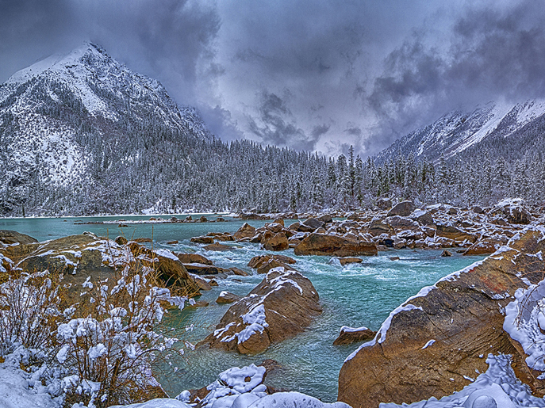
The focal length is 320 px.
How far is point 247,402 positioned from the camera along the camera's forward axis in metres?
4.05

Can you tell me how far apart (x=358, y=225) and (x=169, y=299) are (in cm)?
3713

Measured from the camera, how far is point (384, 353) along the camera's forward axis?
5.84m

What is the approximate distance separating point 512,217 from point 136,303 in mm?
51040

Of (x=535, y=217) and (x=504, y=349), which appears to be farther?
(x=535, y=217)

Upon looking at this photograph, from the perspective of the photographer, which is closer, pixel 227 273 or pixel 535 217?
pixel 227 273

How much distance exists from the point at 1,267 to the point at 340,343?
8518 millimetres

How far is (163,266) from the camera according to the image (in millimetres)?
13358

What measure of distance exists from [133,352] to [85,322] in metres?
0.78

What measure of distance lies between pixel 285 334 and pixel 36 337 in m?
6.16

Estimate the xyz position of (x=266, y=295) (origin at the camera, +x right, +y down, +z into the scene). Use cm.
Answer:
(-18, 293, 1013)

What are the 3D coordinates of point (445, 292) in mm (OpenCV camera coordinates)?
(3743, 1935, 6907)

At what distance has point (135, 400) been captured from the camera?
4.43 metres

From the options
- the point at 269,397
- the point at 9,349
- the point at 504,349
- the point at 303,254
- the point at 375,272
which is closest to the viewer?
the point at 269,397

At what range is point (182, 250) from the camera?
26.8 meters

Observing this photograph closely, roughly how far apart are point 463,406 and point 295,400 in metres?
2.30

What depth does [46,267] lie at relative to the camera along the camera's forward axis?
10.8m

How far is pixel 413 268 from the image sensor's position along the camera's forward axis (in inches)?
744

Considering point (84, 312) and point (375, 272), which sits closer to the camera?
point (84, 312)

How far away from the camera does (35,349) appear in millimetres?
4667

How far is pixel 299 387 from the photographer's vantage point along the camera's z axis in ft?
22.0

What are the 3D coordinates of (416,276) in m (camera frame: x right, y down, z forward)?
(7.47, 3.81, 16.50)

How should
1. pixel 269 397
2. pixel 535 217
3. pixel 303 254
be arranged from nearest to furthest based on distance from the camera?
pixel 269 397 < pixel 303 254 < pixel 535 217
